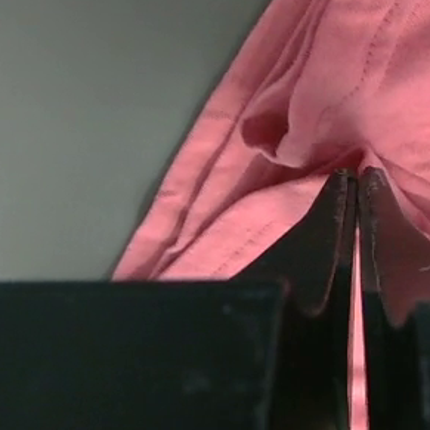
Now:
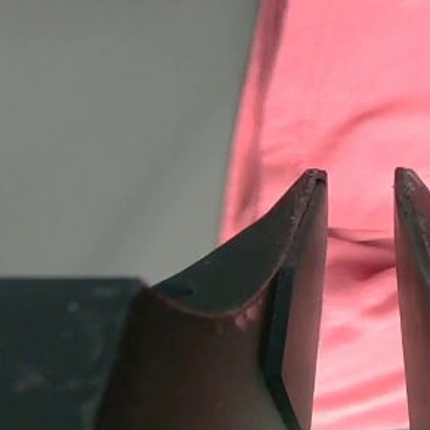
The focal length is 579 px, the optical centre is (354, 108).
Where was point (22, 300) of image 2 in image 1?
on the gripper
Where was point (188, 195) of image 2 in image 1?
hidden
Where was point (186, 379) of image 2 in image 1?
on the gripper
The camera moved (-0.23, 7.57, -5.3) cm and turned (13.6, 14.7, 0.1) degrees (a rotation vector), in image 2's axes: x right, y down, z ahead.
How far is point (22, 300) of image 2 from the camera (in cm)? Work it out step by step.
In image 1: it moves with the camera, so can't triangulate
Estimated depth: about 3.4 cm
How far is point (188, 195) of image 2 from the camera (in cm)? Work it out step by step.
In image 1: hidden, so can't triangulate
Estimated depth: about 22.4 cm
